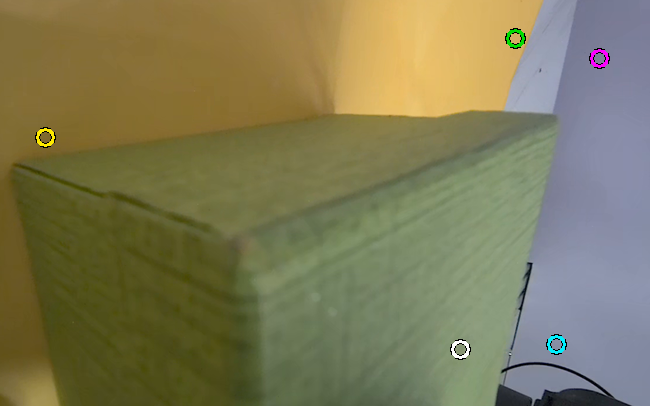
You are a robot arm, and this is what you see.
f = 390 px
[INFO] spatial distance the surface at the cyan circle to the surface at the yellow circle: 796 mm.
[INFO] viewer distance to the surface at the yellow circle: 82 mm.
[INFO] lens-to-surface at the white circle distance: 99 mm.
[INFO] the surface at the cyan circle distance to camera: 714 mm.
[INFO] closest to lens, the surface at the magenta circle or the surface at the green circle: The surface at the green circle.
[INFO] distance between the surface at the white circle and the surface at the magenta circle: 601 mm.
